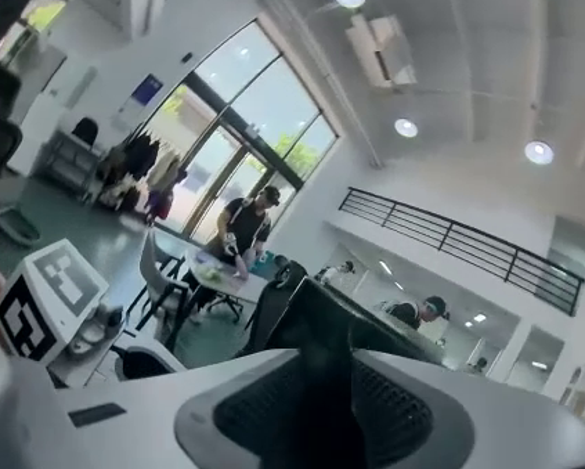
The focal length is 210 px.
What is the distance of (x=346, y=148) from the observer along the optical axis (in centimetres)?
540.2

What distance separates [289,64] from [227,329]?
17.179ft

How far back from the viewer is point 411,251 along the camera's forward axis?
13.420 ft

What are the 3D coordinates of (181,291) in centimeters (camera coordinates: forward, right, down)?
(131.6, -74.5, 36.4)

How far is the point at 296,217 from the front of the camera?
526.8cm

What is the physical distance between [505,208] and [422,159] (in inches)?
95.63

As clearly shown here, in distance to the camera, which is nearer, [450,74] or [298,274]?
[298,274]

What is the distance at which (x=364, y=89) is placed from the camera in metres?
4.439

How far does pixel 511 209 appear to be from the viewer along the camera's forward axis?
2903 millimetres

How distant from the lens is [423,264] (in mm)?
3801

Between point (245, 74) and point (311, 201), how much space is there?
127.75 inches

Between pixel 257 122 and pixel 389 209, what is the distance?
366.8 cm

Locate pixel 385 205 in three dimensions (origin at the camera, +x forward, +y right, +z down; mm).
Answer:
(4973, 2346, -774)

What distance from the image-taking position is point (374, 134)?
5226 millimetres

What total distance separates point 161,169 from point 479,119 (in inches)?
253.25

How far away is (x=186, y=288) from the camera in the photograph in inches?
51.94

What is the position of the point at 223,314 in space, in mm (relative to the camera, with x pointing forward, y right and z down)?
(2602, -923, 1028)

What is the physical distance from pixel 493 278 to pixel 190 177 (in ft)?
20.211

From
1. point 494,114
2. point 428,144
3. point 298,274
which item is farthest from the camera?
point 428,144

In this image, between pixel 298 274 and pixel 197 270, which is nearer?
pixel 298 274

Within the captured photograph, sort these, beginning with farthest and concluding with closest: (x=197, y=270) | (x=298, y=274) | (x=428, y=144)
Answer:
(x=428, y=144), (x=197, y=270), (x=298, y=274)

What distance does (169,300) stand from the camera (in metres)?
1.313

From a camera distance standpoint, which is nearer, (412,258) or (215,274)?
(215,274)
